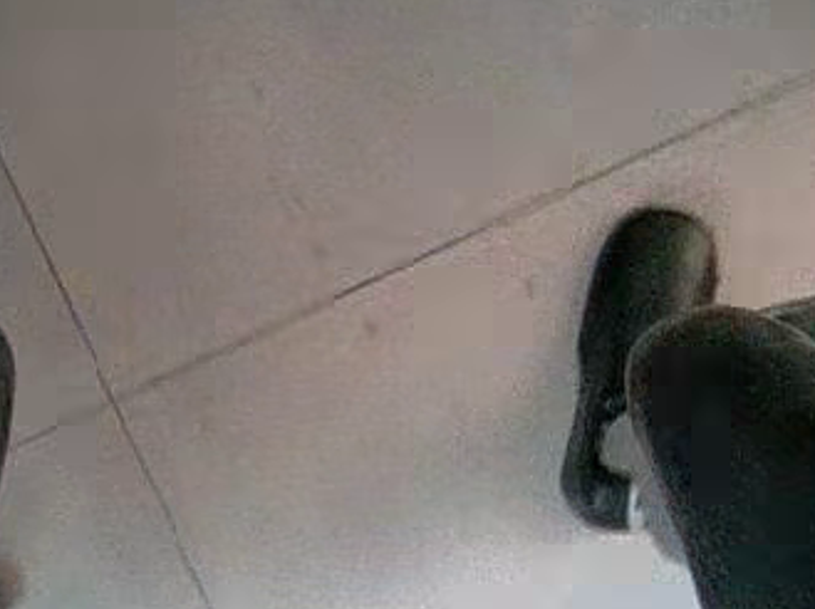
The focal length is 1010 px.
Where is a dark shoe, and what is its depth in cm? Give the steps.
Pixel: (655, 276)
Opposite edges: (571, 503), (679, 213)
Apparent size = sqrt((679 - 571)^2 + (503 - 213)^2) = 309 px
Physical size ≈ 18.5 cm
Distance from the camera = focal length * physical size / apparent size = 1010 * 18.5 / 309 = 60.5 cm
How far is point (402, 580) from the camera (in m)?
0.649
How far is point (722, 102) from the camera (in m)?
0.585
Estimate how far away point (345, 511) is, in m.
0.650
